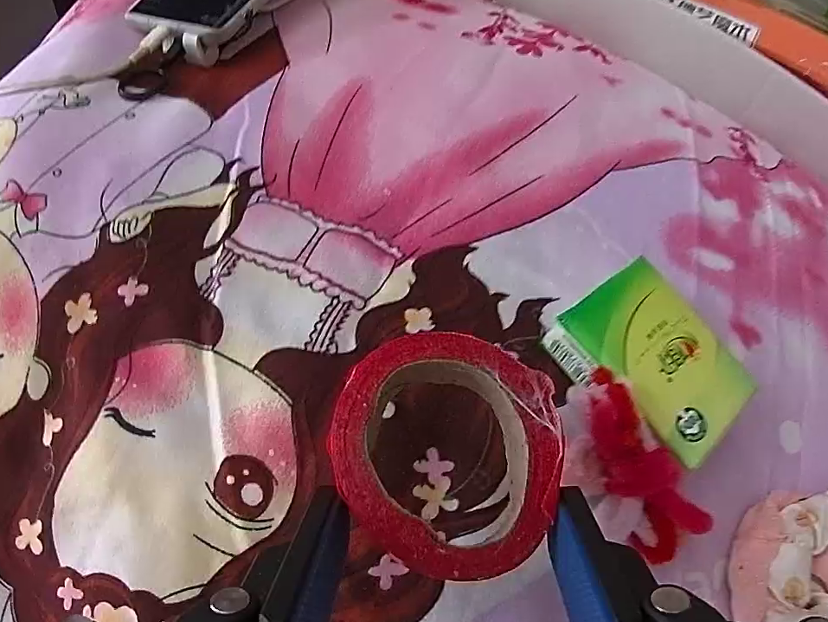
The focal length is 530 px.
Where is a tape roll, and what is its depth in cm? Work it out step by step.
Position in the image: (515, 391)
Endpoints: (430, 577), (458, 334)
Span in the image = sqrt((458 - 430)^2 + (577 - 334)^2) = 245 px
Actual span: about 5.6 cm
Depth = focal length * actual span / span in the image = 530 * 5.6 / 245 = 12.1 cm
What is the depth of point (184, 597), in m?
0.13
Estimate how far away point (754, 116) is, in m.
0.27
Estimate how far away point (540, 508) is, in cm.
11.2
